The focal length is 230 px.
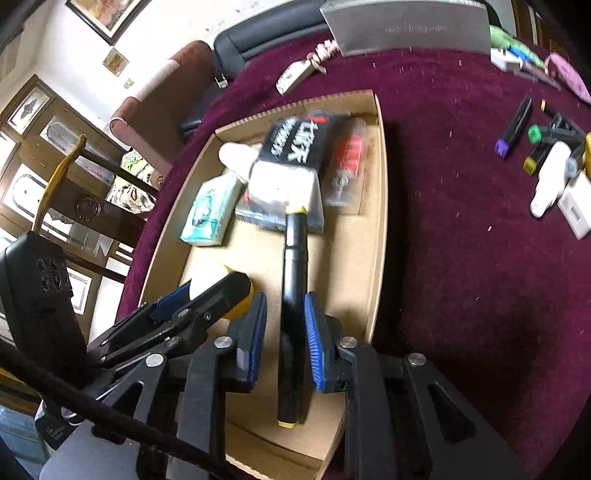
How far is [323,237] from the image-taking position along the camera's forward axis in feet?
0.546

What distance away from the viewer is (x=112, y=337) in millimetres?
115

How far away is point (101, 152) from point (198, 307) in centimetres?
326.0

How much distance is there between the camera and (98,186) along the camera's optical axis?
79.16 inches

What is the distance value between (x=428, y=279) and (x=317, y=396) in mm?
103

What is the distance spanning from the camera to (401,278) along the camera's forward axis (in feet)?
0.435

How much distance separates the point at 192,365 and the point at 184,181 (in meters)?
0.287

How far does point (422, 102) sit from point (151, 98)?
51.65 inches

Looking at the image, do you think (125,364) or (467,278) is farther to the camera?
(467,278)

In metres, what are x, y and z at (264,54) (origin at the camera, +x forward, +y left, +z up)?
(0.456, 0.053, 0.505)

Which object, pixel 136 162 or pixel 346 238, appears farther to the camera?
pixel 136 162

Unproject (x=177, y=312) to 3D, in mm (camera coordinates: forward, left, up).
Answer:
(107, 56, -37)

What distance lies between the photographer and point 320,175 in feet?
0.523

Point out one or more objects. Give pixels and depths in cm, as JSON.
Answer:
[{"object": "black marker", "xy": [292, 295], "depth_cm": 12.9}]

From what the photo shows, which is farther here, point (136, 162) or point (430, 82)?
point (136, 162)

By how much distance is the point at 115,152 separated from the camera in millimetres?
2223

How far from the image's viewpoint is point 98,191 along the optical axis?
2.015 m

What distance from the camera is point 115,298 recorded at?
1.692 m
